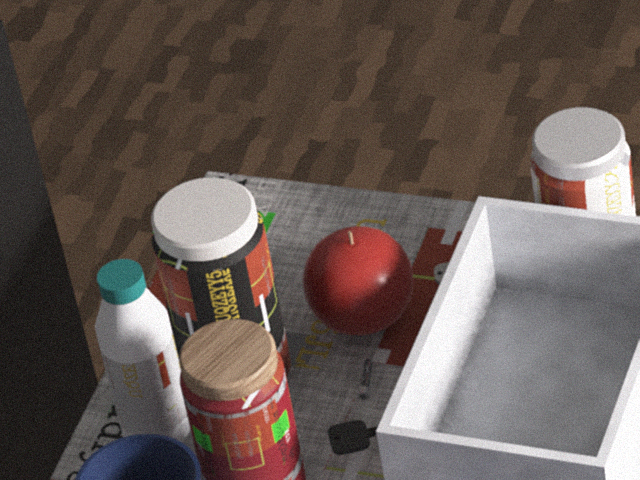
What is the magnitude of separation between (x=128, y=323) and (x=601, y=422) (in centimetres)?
31.9

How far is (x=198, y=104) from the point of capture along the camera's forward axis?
11.801 feet

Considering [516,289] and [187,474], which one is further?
[516,289]

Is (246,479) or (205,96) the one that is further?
(205,96)

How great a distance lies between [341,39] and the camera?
365.4 cm

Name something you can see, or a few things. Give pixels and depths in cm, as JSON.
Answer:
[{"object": "key", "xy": [350, 437], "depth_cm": 195.1}]

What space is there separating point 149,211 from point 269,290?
5.018 ft

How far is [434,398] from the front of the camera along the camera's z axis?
1.931 meters

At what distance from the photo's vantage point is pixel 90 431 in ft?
6.539

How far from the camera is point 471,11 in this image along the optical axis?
3660 millimetres

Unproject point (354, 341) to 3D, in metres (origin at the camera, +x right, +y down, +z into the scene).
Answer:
(0.024, 0.070, 2.023)

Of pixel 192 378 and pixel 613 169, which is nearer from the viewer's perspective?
pixel 192 378

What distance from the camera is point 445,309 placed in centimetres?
192.9

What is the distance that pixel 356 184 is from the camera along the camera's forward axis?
3447mm

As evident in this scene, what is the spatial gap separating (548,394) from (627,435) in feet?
0.402

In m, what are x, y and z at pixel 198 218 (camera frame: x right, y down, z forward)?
(-0.079, -0.014, 1.908)

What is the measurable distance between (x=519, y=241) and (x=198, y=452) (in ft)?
0.921

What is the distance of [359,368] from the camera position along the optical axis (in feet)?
6.571
